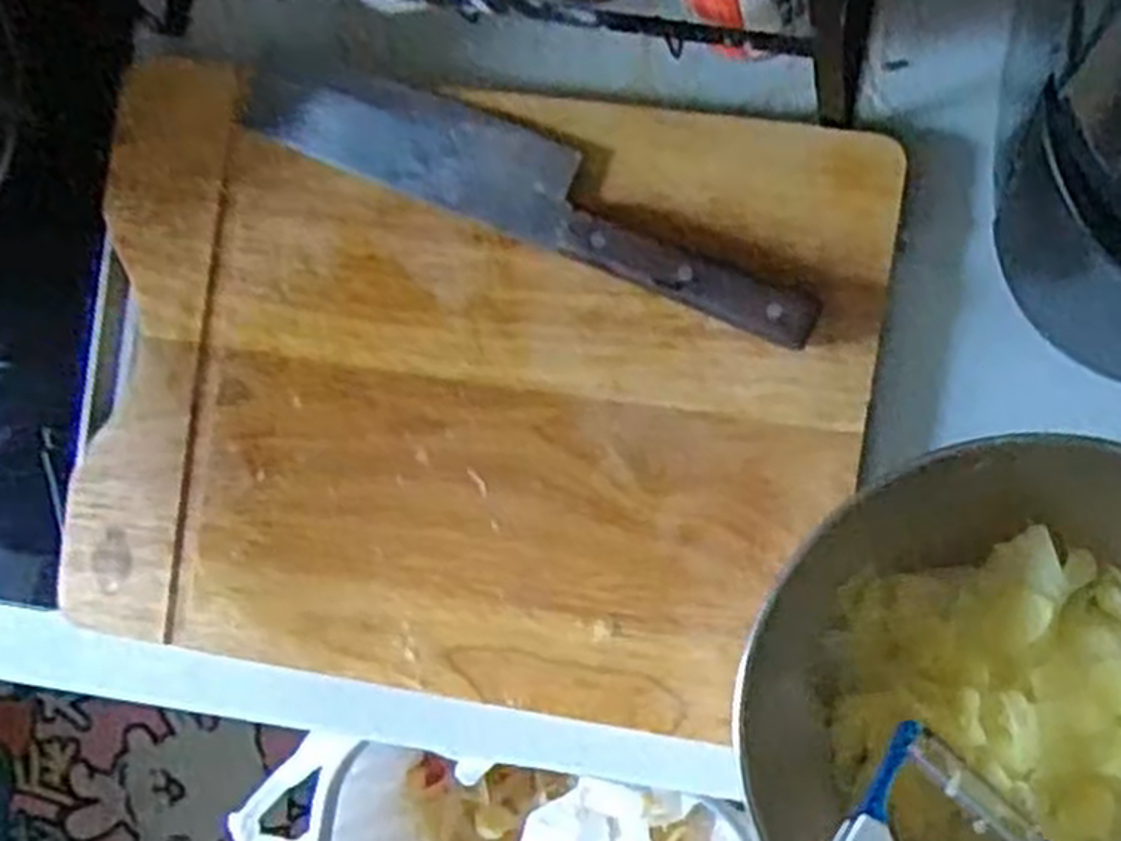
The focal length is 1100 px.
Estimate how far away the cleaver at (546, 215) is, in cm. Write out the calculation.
Edges: (248, 79), (818, 307)
Real span ≈ 27.8 cm
Span in pixels = √((818 − 248)² + (307 − 79)²) = 614 px
Depth = focal length × real span ÷ span in pixels = 1100 × 27.8 ÷ 614 = 49.8 cm
